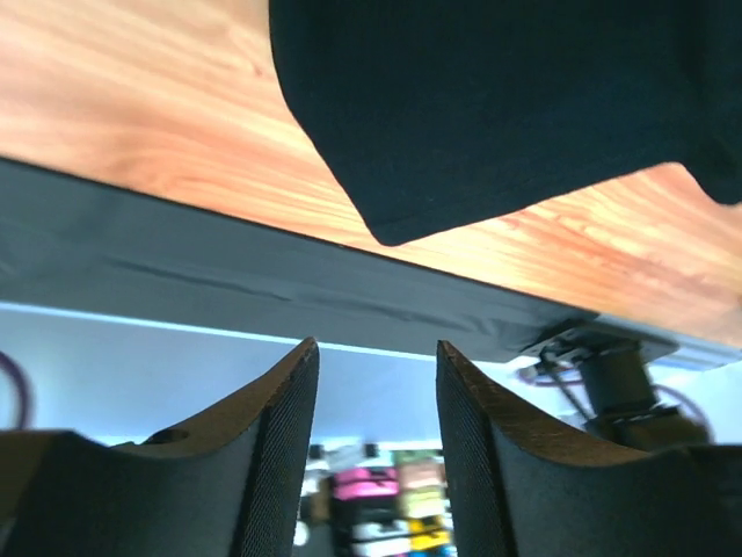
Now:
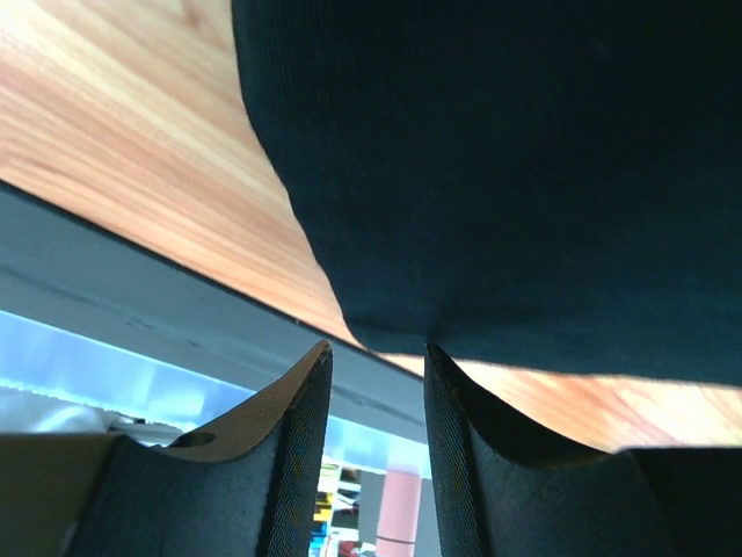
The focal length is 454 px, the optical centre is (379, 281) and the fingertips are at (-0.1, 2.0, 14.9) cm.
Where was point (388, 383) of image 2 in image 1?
[429, 289]
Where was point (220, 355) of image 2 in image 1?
[298, 306]
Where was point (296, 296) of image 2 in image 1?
[342, 223]
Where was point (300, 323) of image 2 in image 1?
[343, 246]
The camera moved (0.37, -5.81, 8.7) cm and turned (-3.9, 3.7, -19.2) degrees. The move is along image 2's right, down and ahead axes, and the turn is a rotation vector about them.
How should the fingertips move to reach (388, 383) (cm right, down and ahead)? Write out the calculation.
In image 1: (429, 289)
Lens distortion: small
Corrected for the turn = (429, 289) rotated by (3.9, -3.7, 19.2) degrees = (400, 270)
Parallax in y = 270 − 383 = -113 px
Pixels from centre = 270 − 281 = -11 px
Depth = (focal length × move down − pixels from centre × move ahead) ÷ parallax = (454 × (-5.81) − (-11) × 8.7) ÷ (-113) = (-2637.74 − (-95.7)) ÷ (-113) = -2542.04 ÷ (-113) = 22.5 cm
Right of the camera = (x − centre x) × depth ÷ focal length = (388 − 379) × 22.5 ÷ 454 = 0.4 cm
Down from the camera = (y − centre y) × depth ÷ focal length = (383 − 281) × 22.5 ÷ 454 = 5.1 cm
Offset = (right, down, depth) − fingertips = (0.4, 5.1, 22.5) − (-0.1, 2.0, 14.9) = (0.5, 3.1, 7.6) cm
Is that point where the fingertips would close? no
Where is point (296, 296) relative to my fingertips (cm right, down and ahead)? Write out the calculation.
In image 1: (342, 223)
Lens distortion: small
Corrected for the turn = (342, 223) rotated by (3.9, -3.7, 19.2) degrees = (339, 177)
Parallax in y = 177 − 296 = -119 px
Pixels from centre = 177 − 281 = -104 px
Depth = (focal length × move down − pixels from centre × move ahead) ÷ parallax = (454 × (-5.81) − (-104) × 8.7) ÷ (-119) = (-2637.74 − (-904.8)) ÷ (-119) = -1732.94 ÷ (-119) = 14.6 cm
Right of the camera = (x − centre x) × depth ÷ focal length = (296 − 379) × 14.6 ÷ 454 = -2.7 cm
Down from the camera = (y − centre y) × depth ÷ focal length = (296 − 281) × 14.6 ÷ 454 = 0.5 cm
Offset = (right, down, depth) − fingertips = (-2.7, 0.5, 14.6) − (-0.1, 2.0, 14.9) = (-2.6, -1.5, -0.3) cm
Is that point where the fingertips would close? maybe
